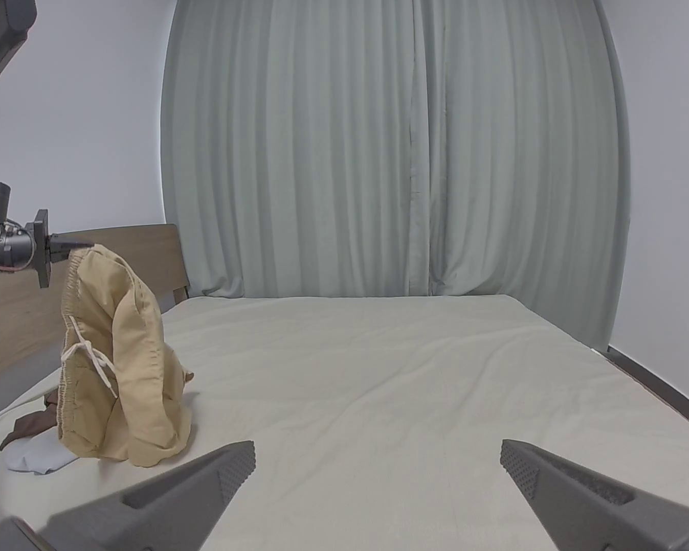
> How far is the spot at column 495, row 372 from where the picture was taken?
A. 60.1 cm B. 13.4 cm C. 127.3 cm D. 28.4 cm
A. 60.1 cm
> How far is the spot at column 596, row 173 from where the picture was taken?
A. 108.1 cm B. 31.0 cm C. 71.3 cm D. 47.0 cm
A. 108.1 cm
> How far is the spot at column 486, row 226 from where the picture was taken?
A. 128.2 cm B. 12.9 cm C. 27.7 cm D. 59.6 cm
A. 128.2 cm
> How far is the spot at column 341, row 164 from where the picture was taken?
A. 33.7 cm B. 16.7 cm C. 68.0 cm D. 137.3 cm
D. 137.3 cm
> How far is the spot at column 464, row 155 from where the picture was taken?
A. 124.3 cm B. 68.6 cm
A. 124.3 cm
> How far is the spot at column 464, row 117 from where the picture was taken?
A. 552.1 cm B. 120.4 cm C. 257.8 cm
B. 120.4 cm
